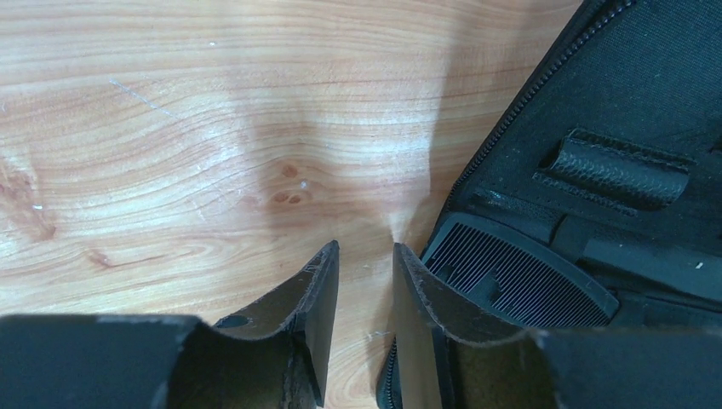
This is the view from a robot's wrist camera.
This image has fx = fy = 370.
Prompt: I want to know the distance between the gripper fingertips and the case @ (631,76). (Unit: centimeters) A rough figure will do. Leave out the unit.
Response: 12

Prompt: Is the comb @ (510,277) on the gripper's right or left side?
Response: right

